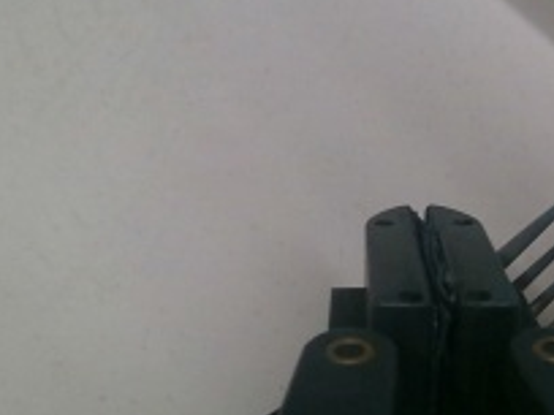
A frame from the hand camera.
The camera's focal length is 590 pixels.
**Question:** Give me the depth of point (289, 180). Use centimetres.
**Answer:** 14.8 cm

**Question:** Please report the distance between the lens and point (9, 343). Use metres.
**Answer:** 0.143 m

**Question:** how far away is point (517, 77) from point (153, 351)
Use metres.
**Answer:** 0.113 m

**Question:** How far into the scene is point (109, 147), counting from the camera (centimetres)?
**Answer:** 15.8 cm

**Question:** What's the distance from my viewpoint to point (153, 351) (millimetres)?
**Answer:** 137 mm

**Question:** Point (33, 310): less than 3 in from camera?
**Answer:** no

